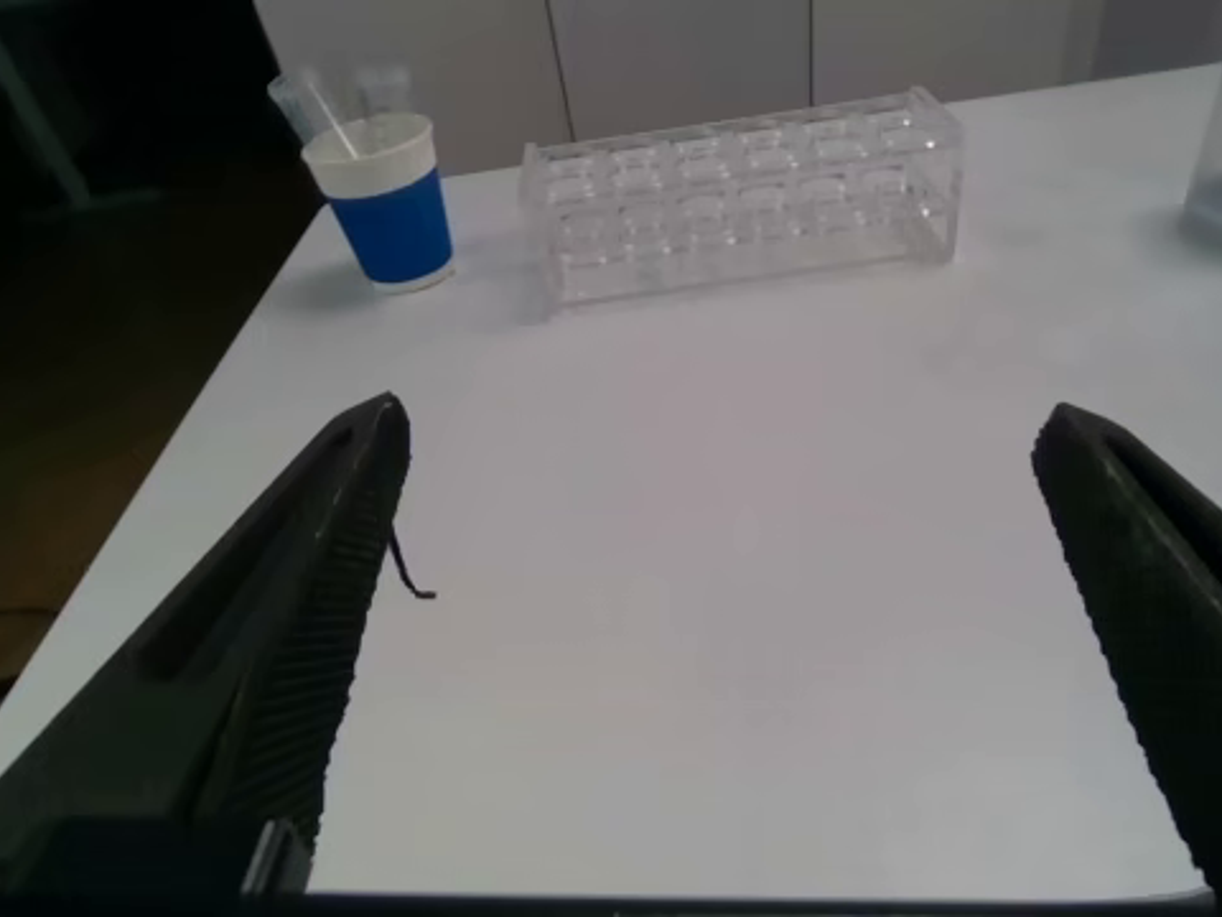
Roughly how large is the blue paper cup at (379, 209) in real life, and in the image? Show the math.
True span ≈ 10.2 cm
Opposite edges: (364, 120), (393, 291)
Apparent span = sqrt((393 - 364)^2 + (291 - 120)^2) = 173 px
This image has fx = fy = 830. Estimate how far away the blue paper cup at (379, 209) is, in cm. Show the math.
Distance from the camera = focal length * true span / apparent span = 830 * 10.2 / 173 = 48.9 cm
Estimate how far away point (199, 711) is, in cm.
6.8
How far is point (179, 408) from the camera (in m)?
1.94
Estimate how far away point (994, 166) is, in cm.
54.4
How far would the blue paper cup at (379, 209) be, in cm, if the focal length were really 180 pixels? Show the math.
Distance from the camera = focal length * true span / apparent span = 180 * 10.2 / 173 = 10.6 cm
